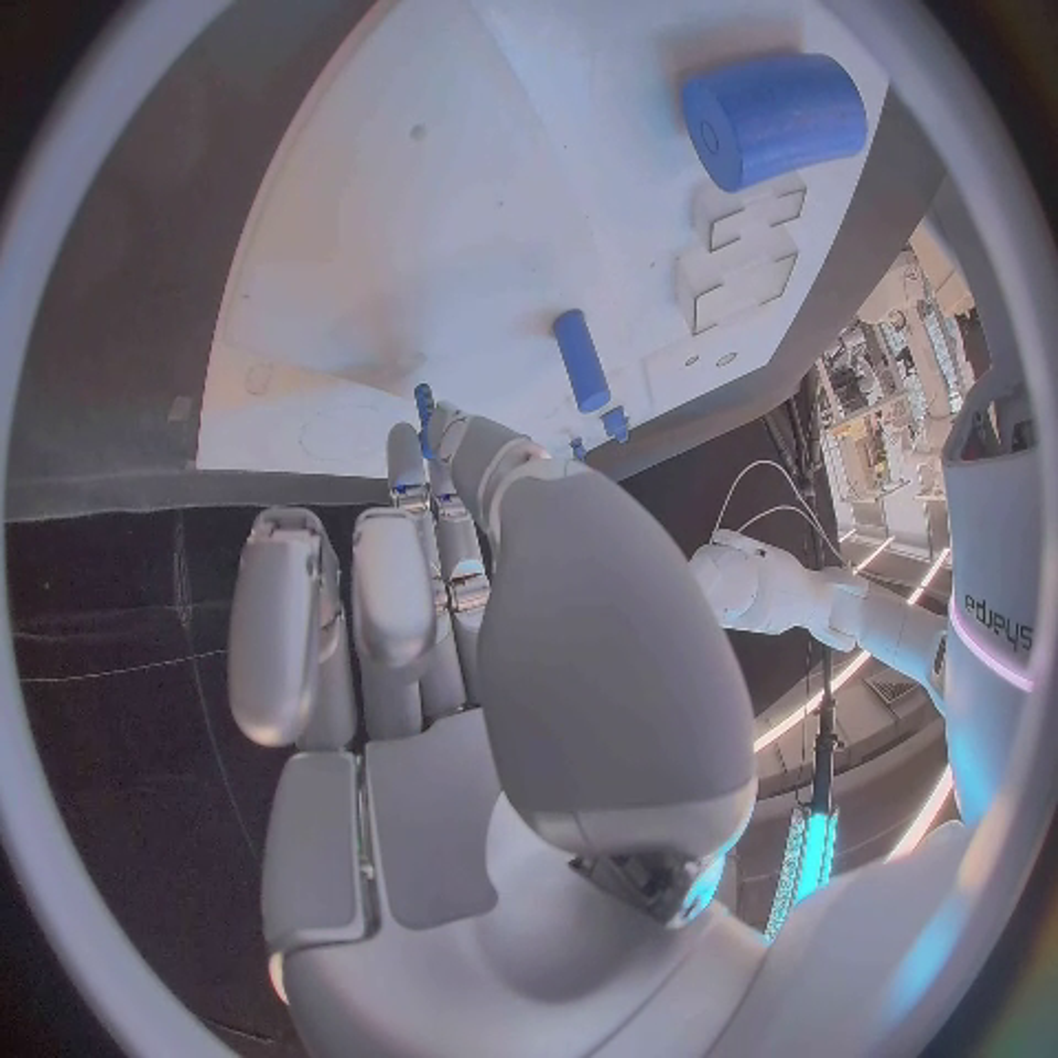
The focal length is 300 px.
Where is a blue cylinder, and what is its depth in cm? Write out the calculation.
Position in the image: (589, 384)
Opposite edges: (566, 314), (597, 408)
Apparent size = sqrt((597 - 566)^2 + (408 - 314)^2) = 99 px
True size ≈ 4.2 cm
Depth = focal length * true size / apparent size = 300 * 4.2 / 99 = 12.7 cm
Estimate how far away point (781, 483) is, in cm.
57.4
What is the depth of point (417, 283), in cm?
9.7
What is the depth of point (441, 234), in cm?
8.3
